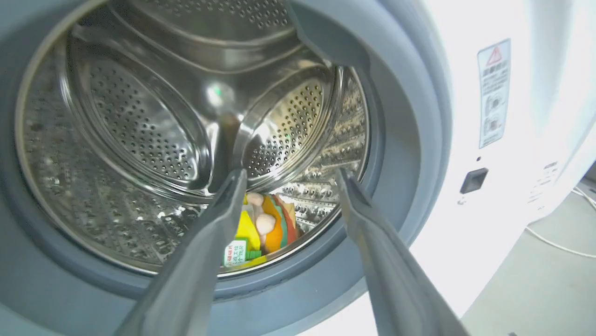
Input: What is the distance between the plush toy @ [263, 228] and point [319, 298], measured point to point?
(1) 292 mm
(2) 164 mm
(3) 92 mm
(4) 521 mm
Output: 2
Input: How far from the camera would you say the plush toy @ [263, 228] is?
(1) 382 mm
(2) 195 mm
Output: 1
Input: What's the distance from my viewpoint to point [260, 304]?
(1) 59 mm
(2) 259 mm
(3) 124 mm
Output: 2
